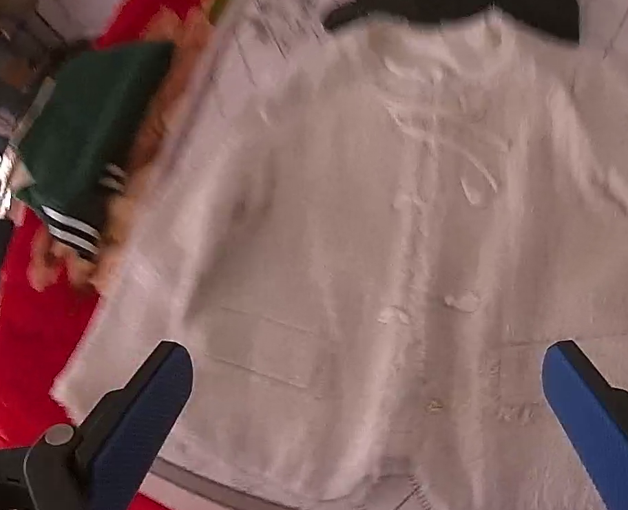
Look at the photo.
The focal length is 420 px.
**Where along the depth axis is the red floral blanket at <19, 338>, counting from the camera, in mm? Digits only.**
567

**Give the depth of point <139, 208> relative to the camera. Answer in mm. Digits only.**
549

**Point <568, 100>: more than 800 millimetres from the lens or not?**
no

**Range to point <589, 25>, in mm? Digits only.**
340

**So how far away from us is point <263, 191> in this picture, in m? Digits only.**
0.440

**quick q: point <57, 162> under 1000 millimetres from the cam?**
yes

